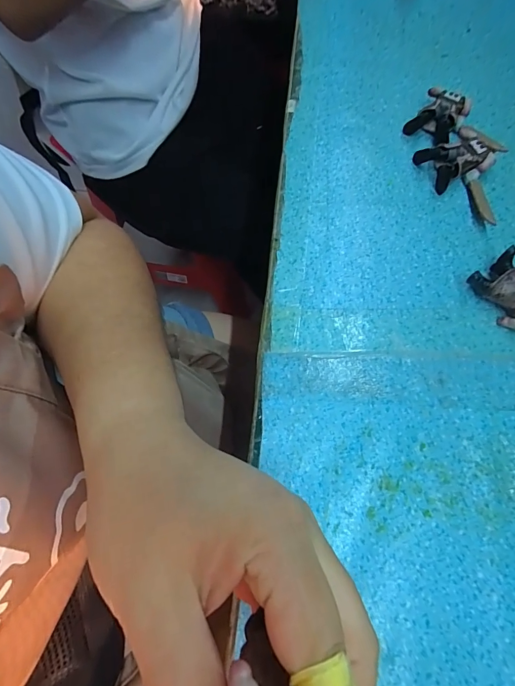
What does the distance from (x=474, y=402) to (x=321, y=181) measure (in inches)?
7.75

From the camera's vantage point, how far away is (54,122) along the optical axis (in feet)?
1.709

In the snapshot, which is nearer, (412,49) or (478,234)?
(478,234)

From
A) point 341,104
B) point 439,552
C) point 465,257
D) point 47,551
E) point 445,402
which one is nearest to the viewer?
point 47,551

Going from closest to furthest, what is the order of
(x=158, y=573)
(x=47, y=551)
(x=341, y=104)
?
(x=158, y=573) → (x=47, y=551) → (x=341, y=104)

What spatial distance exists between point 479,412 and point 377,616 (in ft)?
0.417

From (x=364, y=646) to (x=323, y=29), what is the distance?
472mm

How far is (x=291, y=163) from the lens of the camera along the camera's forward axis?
11.70 inches

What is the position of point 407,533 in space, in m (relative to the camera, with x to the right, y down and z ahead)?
(0.082, 0.104, 0.196)

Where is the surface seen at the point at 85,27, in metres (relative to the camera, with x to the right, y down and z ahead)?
(-0.215, -0.395, 0.457)

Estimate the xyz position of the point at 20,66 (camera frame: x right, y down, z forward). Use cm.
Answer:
(-30.8, -36.1, 47.7)

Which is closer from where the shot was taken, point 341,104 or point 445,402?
point 445,402

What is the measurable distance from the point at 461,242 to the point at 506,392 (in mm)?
112

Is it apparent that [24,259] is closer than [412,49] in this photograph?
Yes

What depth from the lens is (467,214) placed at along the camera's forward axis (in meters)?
0.271

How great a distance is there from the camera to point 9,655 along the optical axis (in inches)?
7.02

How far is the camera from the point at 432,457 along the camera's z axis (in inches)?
8.28

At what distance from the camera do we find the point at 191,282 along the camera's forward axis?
87.9 cm

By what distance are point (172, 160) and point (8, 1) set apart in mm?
223

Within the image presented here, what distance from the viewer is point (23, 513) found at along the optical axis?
0.159 m

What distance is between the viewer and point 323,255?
0.265m

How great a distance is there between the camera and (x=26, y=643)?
0.608ft

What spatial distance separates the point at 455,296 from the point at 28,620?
313 mm
